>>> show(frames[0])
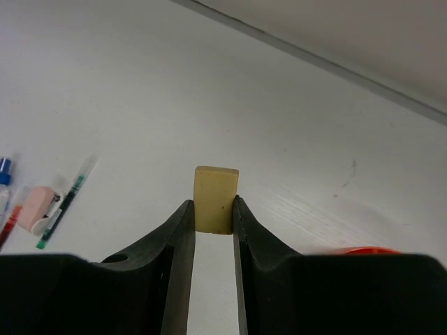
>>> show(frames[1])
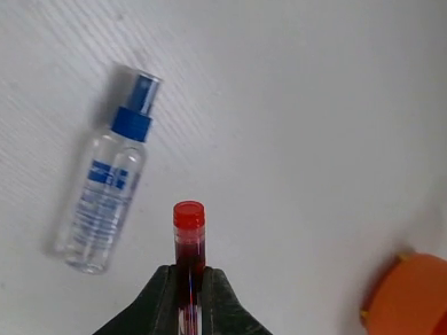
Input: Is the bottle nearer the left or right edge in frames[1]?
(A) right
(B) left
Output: (B)
